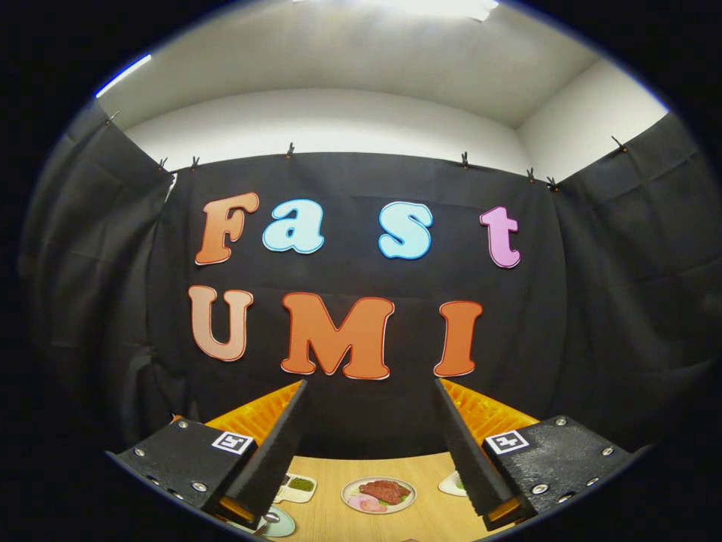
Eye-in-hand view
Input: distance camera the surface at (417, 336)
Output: Around 746 mm.
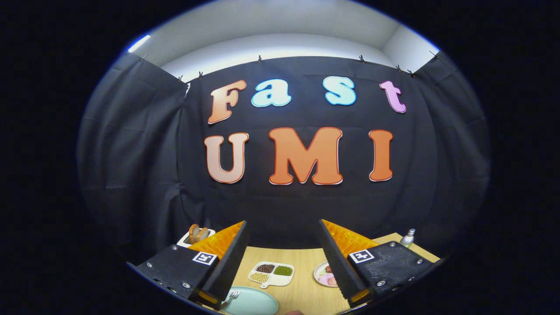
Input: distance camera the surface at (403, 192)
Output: Around 610 mm.
